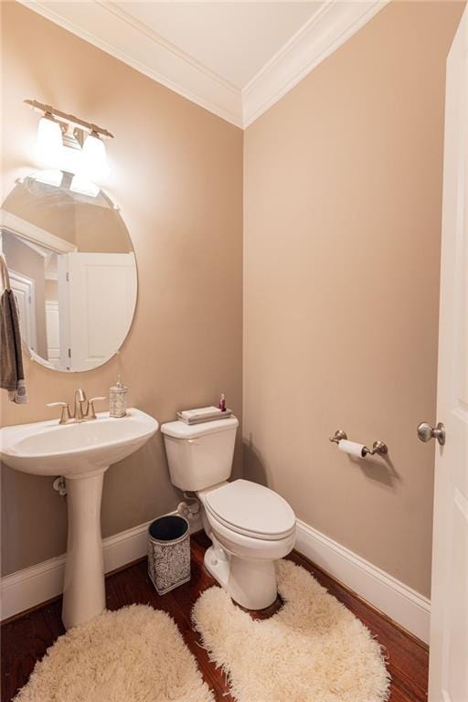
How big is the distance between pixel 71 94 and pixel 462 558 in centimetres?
219

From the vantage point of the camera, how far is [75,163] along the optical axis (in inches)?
55.9

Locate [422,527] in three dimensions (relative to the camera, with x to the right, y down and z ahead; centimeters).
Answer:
(74, 69, 123)

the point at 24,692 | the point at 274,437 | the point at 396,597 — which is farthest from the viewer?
the point at 274,437

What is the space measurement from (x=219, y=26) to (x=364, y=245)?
1275 millimetres

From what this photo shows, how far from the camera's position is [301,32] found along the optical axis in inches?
60.5

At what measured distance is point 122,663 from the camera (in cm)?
113

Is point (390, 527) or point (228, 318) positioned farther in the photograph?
point (228, 318)

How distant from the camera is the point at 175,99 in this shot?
174 cm

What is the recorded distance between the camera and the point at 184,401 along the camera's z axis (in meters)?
1.83

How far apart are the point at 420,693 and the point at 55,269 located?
212 cm

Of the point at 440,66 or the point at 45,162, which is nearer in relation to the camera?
the point at 440,66

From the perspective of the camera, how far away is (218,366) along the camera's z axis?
198cm

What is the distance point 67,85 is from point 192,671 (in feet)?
7.89

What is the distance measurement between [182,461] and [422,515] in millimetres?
1094

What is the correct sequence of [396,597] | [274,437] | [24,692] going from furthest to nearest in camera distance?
[274,437] → [396,597] → [24,692]

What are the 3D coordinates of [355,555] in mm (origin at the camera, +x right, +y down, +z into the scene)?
(565, 954, 1471)

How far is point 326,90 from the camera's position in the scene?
152 centimetres

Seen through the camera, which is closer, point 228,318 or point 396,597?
point 396,597

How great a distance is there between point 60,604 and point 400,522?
1527 millimetres

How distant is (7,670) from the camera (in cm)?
111

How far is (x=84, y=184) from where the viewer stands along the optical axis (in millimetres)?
1460

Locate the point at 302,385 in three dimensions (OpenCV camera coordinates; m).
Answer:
(0.37, 0.19, 1.71)
